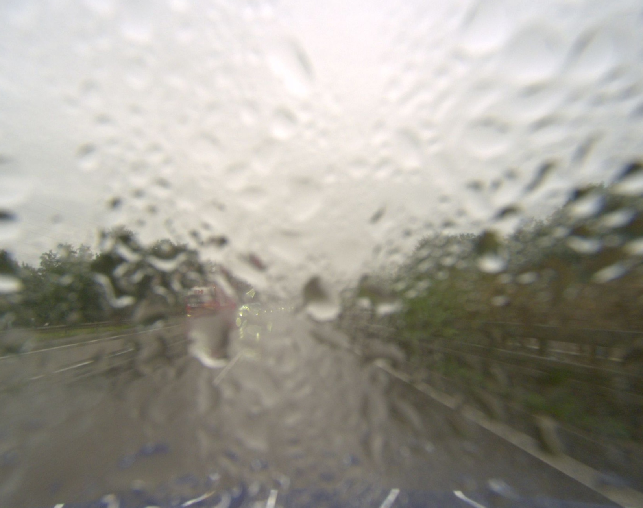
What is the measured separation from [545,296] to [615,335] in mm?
1566

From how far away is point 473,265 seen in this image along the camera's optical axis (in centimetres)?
6154

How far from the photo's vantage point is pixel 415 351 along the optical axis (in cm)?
868

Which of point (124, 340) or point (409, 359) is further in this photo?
point (124, 340)

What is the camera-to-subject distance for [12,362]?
1046 centimetres

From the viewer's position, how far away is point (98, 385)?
7.01 meters

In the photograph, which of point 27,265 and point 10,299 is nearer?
point 10,299

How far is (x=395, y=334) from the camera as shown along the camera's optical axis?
11.0 metres

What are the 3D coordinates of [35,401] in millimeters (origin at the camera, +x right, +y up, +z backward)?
(-5334, -2706, -5684)

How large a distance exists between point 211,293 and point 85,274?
2464cm

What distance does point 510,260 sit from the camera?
172ft

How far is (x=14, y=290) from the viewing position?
34.5m

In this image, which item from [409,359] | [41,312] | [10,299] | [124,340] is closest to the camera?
[409,359]

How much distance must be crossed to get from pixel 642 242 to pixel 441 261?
129 ft

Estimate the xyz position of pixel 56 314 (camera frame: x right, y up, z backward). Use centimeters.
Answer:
(-3263, -732, -3947)

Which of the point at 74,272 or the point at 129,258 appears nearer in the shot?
the point at 74,272

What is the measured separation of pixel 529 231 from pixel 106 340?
167 feet

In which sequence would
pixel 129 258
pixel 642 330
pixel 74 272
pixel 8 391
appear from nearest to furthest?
pixel 642 330, pixel 8 391, pixel 74 272, pixel 129 258

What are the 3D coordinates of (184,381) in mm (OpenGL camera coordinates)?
(-3150, -2883, -7478)

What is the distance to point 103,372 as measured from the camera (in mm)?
8341

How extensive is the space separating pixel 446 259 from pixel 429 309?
67.2 m

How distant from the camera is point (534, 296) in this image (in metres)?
6.50

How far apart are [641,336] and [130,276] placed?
56179mm
